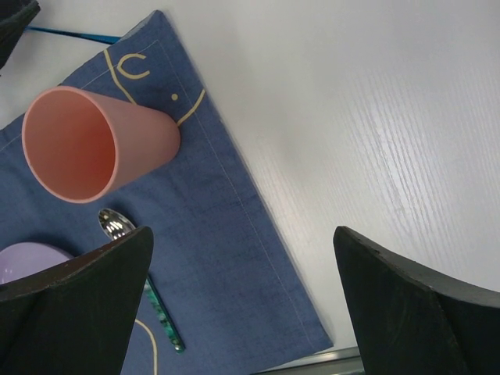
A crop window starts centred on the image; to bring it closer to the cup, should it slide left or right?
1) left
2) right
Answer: 1
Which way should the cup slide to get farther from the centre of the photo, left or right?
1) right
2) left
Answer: 2
